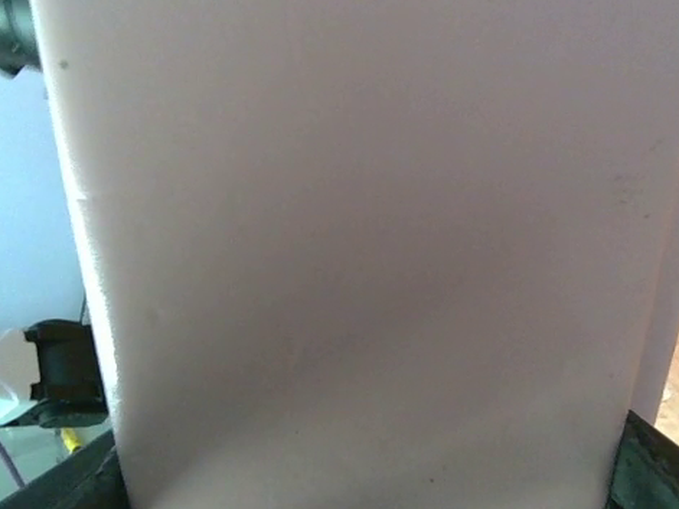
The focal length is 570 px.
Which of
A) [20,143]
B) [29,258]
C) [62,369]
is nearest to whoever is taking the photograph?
[62,369]

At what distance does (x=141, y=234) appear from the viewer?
0.179 feet

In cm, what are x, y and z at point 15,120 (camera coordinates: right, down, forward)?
(-37.1, -15.4, 66.1)

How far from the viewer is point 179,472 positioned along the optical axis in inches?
2.60

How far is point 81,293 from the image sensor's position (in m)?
0.869

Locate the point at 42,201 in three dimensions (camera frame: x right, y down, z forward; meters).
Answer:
(-0.380, -0.069, 0.742)

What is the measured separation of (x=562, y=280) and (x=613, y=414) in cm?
2.0

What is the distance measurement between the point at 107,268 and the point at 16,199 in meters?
0.771

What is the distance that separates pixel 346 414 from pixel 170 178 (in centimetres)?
3.1

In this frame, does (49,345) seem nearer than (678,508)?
No

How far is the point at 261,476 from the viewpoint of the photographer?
72mm

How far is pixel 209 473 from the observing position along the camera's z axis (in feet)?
0.216

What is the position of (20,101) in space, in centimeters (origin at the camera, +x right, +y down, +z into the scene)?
(-35.9, -17.3, 65.0)

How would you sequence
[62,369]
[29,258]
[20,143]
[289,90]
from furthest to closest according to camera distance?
[29,258] → [20,143] → [62,369] → [289,90]

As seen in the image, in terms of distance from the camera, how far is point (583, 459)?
6.7 cm

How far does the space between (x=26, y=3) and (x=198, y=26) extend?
0.488ft

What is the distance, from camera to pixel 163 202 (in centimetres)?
5.3

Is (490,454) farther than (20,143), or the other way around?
(20,143)

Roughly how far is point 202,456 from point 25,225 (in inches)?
31.23

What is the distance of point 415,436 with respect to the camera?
0.211 feet

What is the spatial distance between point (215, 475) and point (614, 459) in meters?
0.049

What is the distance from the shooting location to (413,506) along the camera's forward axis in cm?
6.8

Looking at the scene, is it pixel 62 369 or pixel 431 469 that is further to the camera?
pixel 62 369
